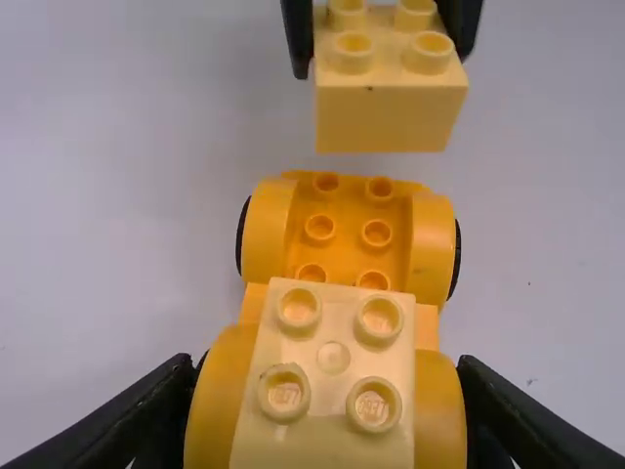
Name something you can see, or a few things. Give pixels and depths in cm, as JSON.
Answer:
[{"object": "block", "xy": [386, 114], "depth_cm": 8.3}]

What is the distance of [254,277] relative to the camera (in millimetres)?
103

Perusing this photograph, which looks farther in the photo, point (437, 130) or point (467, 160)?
point (467, 160)

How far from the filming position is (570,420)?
103mm

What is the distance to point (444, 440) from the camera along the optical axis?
7.2 cm

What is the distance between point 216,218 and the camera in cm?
13.9

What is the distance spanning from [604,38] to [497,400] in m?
0.222

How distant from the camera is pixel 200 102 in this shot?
0.173 m

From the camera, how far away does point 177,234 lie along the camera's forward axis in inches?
5.31

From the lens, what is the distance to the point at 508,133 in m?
0.163

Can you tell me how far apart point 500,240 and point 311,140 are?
0.274 ft

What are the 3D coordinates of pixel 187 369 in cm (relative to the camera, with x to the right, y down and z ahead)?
(-3.1, 3.1, 8.8)

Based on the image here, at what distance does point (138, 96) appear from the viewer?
0.175 meters

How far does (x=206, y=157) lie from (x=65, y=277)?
66 mm

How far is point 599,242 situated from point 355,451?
0.119 m

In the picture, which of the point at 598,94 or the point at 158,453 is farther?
the point at 598,94

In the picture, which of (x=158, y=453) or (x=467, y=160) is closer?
(x=158, y=453)

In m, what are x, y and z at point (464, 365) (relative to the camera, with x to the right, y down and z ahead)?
(0.033, 0.029, 0.088)
